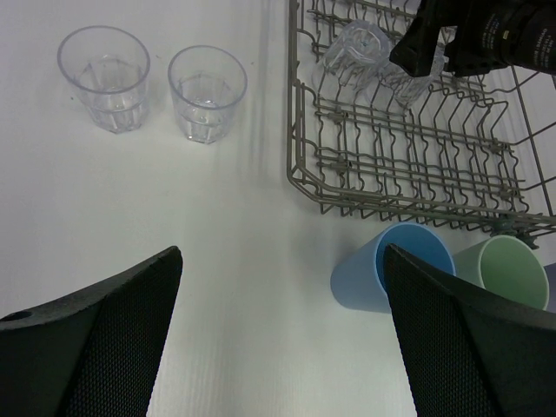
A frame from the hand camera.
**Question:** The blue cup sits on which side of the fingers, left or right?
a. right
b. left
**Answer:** a

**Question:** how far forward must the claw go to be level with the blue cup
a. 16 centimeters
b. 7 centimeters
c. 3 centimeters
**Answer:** b

